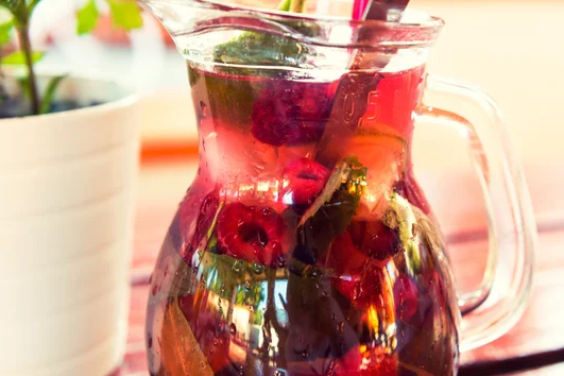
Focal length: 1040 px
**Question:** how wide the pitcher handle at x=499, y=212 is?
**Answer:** 1.5 centimetres

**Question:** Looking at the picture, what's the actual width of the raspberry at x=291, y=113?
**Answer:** 1.9 centimetres

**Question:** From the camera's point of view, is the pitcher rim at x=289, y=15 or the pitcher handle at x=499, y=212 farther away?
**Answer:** the pitcher handle

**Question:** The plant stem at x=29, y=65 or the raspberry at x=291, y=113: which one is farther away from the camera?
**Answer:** the plant stem

